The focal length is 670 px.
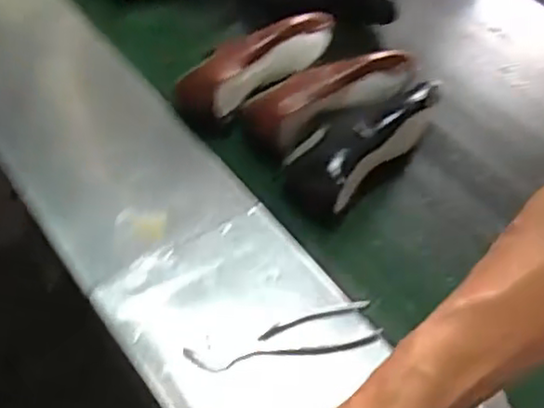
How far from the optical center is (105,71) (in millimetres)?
941

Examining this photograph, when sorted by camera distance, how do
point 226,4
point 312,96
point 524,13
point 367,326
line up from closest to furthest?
point 367,326
point 312,96
point 226,4
point 524,13

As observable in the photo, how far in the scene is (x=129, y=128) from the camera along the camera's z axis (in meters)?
0.868

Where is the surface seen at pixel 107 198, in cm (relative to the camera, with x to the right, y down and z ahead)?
(-19.5, -0.7, 79.1)

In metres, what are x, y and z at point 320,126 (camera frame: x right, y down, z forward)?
(0.061, -0.099, 0.863)

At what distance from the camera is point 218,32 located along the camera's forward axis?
1.070 m

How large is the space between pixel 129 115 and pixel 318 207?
10.87 inches

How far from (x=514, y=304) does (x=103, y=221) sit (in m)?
0.509

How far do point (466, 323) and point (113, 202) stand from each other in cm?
51.3

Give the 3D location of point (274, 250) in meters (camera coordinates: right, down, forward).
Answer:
(0.003, 0.052, 0.761)

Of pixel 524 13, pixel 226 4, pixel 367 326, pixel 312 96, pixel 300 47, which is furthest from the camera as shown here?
pixel 524 13

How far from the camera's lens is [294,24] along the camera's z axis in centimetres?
97.0

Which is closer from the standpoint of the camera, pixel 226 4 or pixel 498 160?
pixel 498 160

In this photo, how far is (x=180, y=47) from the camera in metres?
1.037

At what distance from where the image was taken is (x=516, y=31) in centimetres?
131.4

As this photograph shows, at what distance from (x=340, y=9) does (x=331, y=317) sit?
0.589m

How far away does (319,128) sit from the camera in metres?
0.852

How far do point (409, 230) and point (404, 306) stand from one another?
10.8 cm

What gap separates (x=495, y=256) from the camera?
40.8 cm

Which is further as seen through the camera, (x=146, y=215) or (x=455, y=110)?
(x=455, y=110)

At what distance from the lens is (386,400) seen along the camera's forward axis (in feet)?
1.159

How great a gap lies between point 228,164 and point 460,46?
516 mm

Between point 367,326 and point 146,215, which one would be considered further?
point 146,215
